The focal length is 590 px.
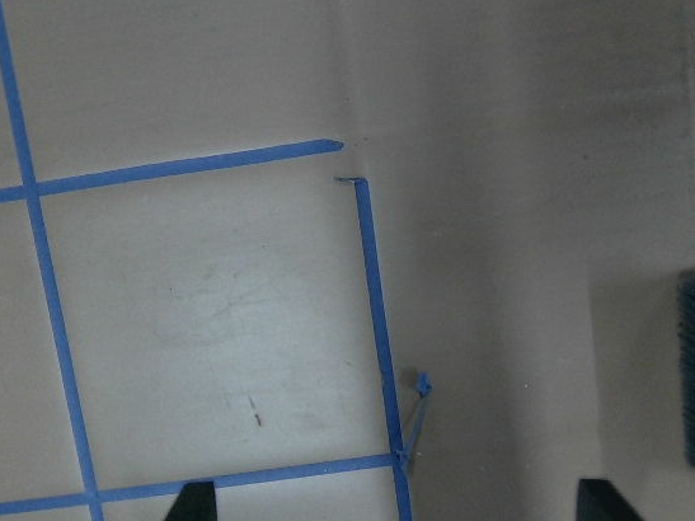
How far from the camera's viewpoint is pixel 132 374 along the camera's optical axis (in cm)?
44.8

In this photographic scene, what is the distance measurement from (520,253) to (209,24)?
0.277 meters

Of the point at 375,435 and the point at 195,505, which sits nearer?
the point at 195,505

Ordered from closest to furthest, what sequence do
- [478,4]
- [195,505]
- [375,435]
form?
[195,505]
[478,4]
[375,435]

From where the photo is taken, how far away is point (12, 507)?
460 mm

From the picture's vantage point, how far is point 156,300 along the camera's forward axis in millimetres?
442

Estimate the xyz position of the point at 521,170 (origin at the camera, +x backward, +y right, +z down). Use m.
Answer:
(-0.425, 0.125, -0.064)

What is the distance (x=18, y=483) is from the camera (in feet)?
1.503

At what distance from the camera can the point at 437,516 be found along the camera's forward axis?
0.449 meters

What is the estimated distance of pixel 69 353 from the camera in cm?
44.8

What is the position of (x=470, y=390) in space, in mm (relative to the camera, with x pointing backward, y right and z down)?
(-440, 93, 98)

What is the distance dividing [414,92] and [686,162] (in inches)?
7.91

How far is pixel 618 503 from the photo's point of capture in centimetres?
12.7

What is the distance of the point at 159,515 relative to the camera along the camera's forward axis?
17.99 inches

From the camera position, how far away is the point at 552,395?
0.438 meters

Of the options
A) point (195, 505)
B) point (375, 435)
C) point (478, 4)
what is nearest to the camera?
point (195, 505)

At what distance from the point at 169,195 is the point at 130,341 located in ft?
0.376

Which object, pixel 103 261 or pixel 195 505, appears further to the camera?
pixel 103 261

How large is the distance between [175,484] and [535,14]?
0.438 metres

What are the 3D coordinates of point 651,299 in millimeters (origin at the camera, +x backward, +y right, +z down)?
(-430, 224, 29)

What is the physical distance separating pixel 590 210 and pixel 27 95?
416 mm

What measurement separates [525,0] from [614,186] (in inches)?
5.71

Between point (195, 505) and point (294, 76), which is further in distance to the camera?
point (294, 76)
